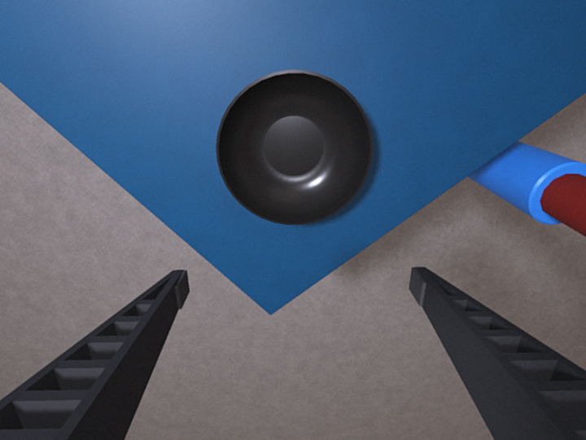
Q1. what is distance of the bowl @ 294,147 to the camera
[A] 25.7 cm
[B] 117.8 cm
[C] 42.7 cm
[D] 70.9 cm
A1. C

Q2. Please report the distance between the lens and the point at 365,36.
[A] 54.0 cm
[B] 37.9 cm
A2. B

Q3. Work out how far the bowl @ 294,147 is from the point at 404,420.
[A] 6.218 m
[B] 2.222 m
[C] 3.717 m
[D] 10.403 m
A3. B

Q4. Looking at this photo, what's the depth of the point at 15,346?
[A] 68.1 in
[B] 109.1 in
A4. A

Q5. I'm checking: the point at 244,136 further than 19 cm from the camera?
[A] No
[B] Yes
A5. B

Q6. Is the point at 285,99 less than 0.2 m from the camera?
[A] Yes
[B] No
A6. B

